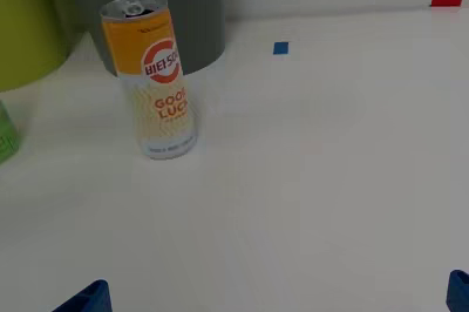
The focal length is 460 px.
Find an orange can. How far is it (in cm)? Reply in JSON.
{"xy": [141, 41], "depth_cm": 34.8}
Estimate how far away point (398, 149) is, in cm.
40.9
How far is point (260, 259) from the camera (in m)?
0.32
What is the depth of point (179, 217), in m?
0.36
